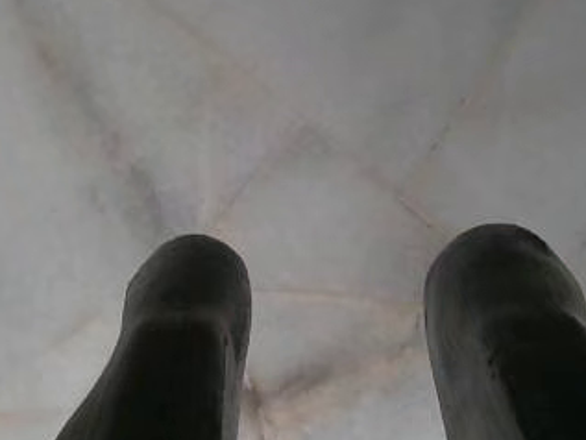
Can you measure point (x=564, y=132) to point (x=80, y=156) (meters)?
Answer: About 0.394 m, straight-line.
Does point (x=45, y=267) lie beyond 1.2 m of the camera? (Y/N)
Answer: N
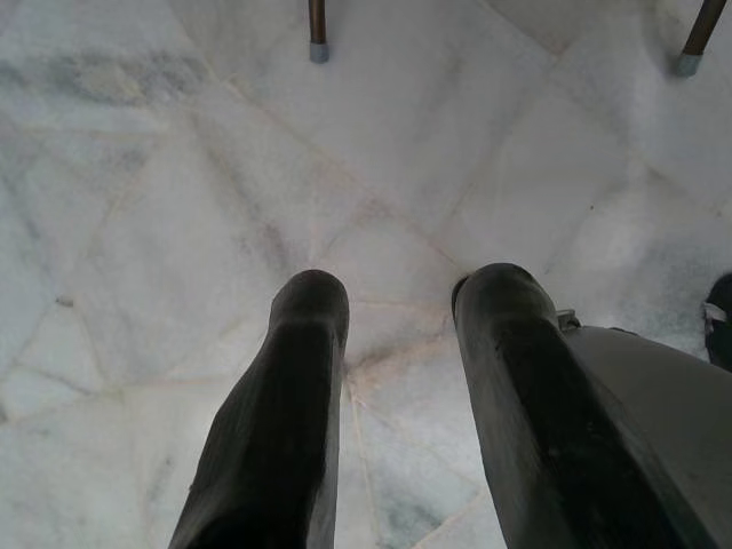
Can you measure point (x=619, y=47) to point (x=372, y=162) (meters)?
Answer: About 0.323 m, straight-line.
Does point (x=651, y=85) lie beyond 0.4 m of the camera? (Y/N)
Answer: Y
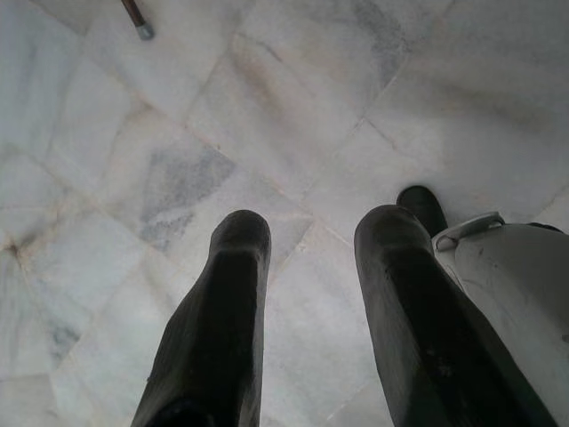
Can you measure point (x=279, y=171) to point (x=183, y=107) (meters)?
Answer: About 0.210 m, straight-line.
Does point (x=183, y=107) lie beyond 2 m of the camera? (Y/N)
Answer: N
